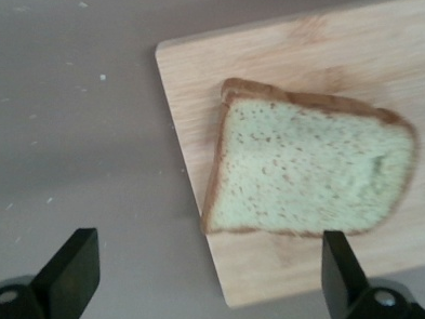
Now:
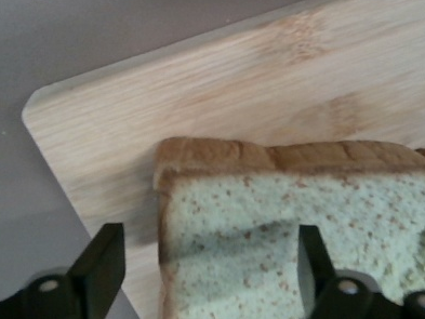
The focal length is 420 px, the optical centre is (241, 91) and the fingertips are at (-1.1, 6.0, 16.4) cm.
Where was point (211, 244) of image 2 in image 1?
[247, 141]
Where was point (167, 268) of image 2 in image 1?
[220, 152]
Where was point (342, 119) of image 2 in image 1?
[332, 81]
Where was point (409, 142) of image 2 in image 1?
[373, 103]
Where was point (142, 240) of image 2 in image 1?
[206, 139]
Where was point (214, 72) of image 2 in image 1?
[261, 43]
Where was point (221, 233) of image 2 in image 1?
[253, 135]
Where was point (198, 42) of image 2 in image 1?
[254, 25]
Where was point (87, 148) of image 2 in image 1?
[185, 77]
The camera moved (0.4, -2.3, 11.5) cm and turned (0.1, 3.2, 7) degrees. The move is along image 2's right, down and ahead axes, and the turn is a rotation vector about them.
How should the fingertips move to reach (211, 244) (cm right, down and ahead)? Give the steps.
Same point in image 1: (247, 141)
Lens distortion: small
With the camera's turn undone = (247, 141) rotated by (-0.1, -3.2, -7) degrees = (230, 142)
Parallax in y = 142 - 244 = -102 px
Pixels from centre = 142 - 91 = 51 px
Depth = (focal length × move down - pixels from centre × move ahead) / parallax = (420 × (-2.3) - 51 × 11.5) / (-102) = (-966 - 586.5) / (-102) = -1552.5 / (-102) = 15.2 cm
Right of the camera = (x - centre x) × depth / focal length = (211 - 241) × 15.2 / 420 = -1.1 cm
Down from the camera = (y - centre y) × depth / focal length = (244 - 91) × 15.2 / 420 = 5.5 cm
Offset = (right, down, depth) - fingertips = (-1.1, 5.5, 15.2) - (-1.1, 6.0, 16.4) = (0.0, -0.5, -1.2) cm
Is that point where the fingertips would close? yes
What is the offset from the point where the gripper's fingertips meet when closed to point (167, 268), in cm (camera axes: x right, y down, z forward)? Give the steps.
Same point in image 1: (220, 152)
Lens distortion: small
With the camera's turn undone = (220, 152) rotated by (-0.1, -3.2, -7) degrees = (204, 157)
Parallax in y = 157 - 268 = -111 px
Pixels from centre = 157 - 91 = 66 px
Depth = (focal length × move down - pixels from centre × move ahead) / parallax = (420 × (-2.3) - 66 × 11.5) / (-111) = (-966 - 759) / (-111) = -1725 / (-111) = 15.5 cm
Right of the camera = (x - centre x) × depth / focal length = (167 - 241) × 15.5 / 420 = -2.7 cm
Down from the camera = (y - centre y) × depth / focal length = (268 - 91) × 15.5 / 420 = 6.5 cm
Offset = (right, down, depth) - fingertips = (-2.7, 6.5, 15.5) - (-1.1, 6.0, 16.4) = (-1.6, 0.5, -0.9) cm
Is that point where the fingertips would close? yes
